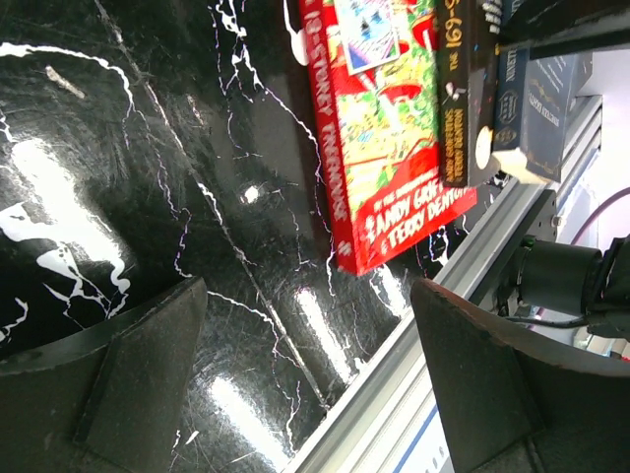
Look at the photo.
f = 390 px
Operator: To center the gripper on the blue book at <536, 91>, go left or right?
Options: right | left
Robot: right
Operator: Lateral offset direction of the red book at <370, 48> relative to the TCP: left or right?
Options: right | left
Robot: right
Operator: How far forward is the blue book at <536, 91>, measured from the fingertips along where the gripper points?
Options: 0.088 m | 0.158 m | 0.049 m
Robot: 0.158 m
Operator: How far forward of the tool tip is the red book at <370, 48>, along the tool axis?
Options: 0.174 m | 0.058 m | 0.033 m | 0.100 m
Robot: 0.100 m
